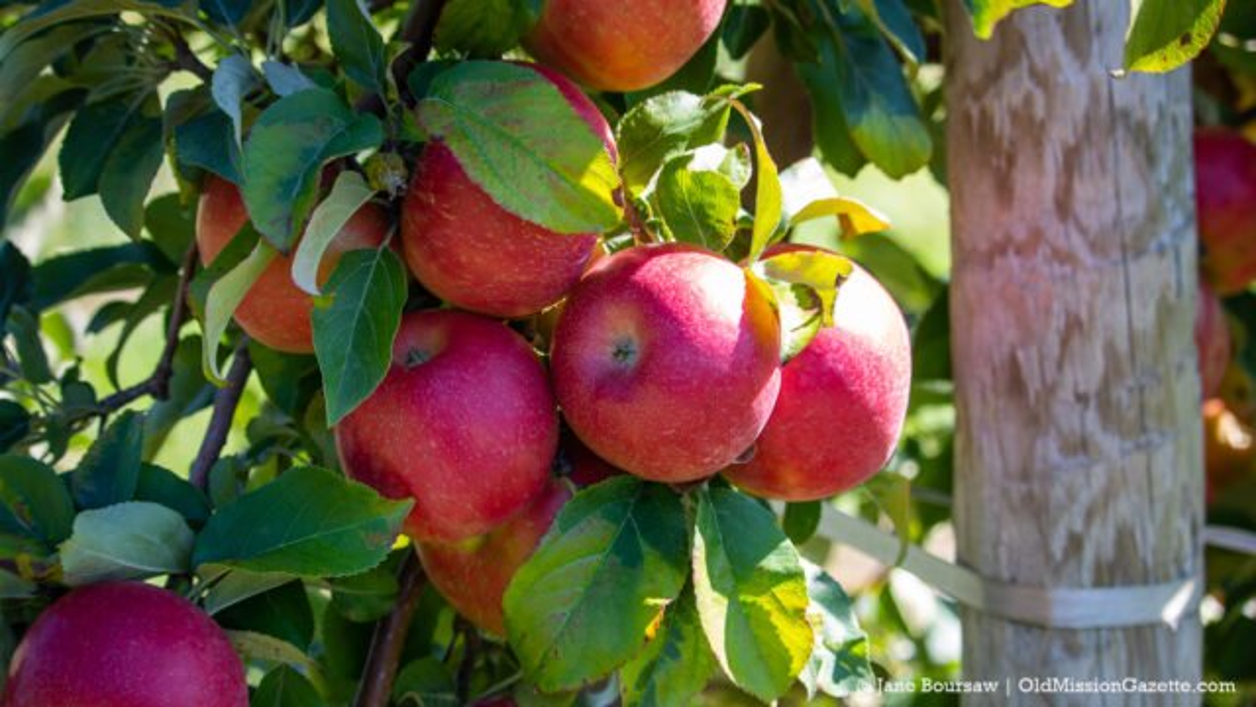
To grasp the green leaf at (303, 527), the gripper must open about 3.7 centimeters.
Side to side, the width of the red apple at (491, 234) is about 8.1 centimeters.
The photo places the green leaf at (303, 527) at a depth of 76.0 centimeters.
